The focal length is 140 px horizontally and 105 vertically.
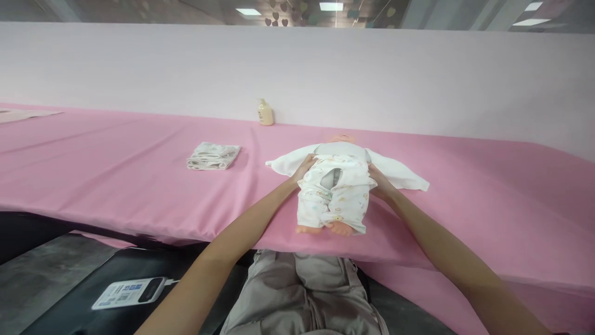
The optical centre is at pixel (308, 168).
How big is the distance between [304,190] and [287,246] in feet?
0.477

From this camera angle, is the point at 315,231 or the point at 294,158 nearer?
the point at 315,231

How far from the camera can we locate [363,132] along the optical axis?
2.561ft

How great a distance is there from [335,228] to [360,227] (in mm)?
47

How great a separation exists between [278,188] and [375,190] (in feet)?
0.795

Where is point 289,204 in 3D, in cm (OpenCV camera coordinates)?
(-4.4, 11.0, 33.6)

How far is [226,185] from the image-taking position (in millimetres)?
422

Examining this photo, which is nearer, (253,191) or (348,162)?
(348,162)

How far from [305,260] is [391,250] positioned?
0.805ft

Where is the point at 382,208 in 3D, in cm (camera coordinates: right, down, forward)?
(18.7, 13.6, 36.8)

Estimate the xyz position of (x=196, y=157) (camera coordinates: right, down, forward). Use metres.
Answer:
(-0.363, -0.045, 0.466)

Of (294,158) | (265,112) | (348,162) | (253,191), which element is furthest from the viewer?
(265,112)

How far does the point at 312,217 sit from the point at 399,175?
30.4 cm

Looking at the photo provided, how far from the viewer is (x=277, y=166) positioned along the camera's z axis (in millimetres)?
474

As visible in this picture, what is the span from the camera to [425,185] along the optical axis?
0.427 metres

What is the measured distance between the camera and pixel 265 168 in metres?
0.497

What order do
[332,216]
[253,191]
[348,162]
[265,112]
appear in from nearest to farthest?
[332,216], [348,162], [253,191], [265,112]

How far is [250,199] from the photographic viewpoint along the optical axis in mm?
382

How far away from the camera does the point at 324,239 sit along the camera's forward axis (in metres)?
0.295

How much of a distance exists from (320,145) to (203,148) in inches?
15.58

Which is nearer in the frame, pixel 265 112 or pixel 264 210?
pixel 264 210

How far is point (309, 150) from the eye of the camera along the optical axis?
1.621 feet

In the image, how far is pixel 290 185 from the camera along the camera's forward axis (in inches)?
13.80
